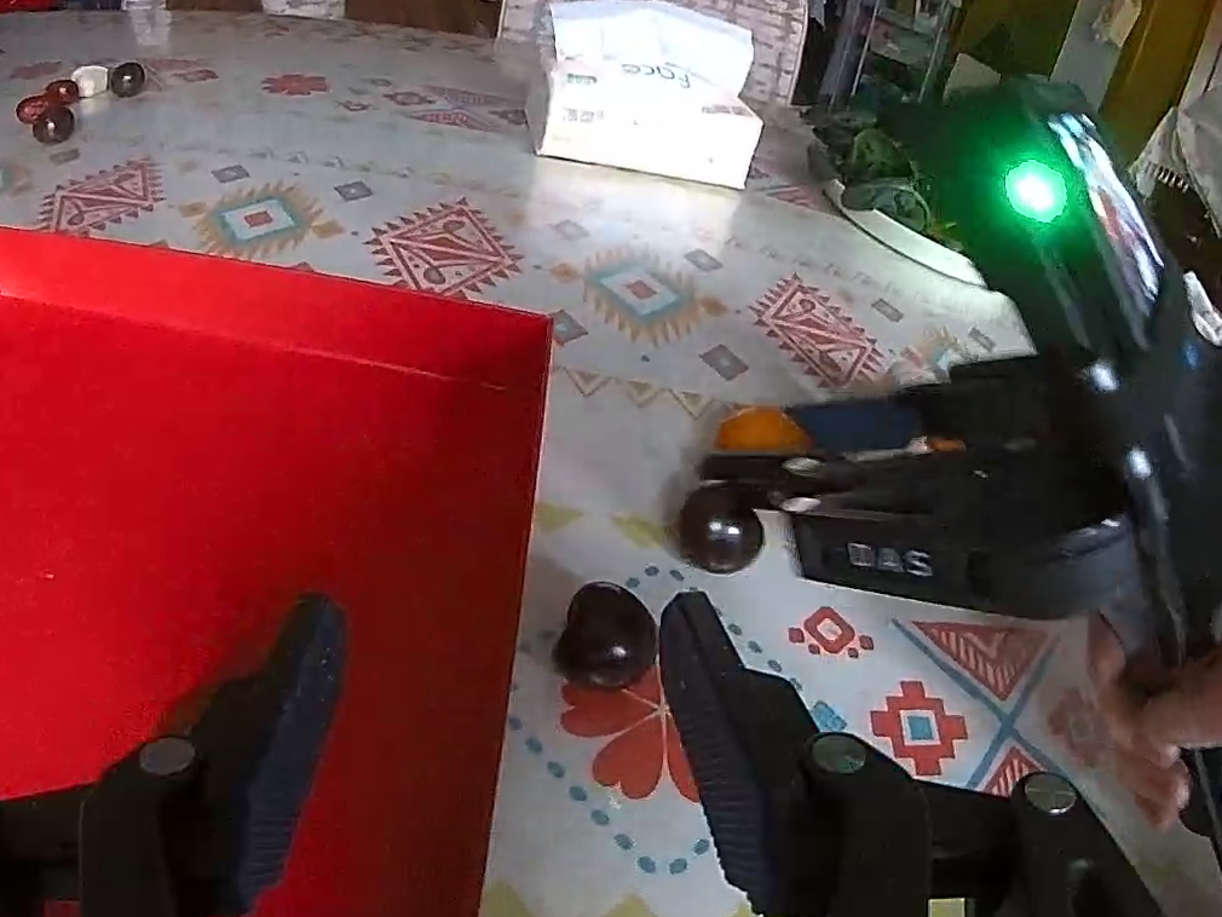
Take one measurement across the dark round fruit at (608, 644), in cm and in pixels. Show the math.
Real size ≈ 2.6 cm
Opposite edges: (593, 687), (628, 590)
Size in the image = √((628 - 593)² + (687 - 590)²) = 103 px
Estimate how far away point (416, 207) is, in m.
0.36
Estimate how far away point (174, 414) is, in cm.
22.6
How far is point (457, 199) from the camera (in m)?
0.38
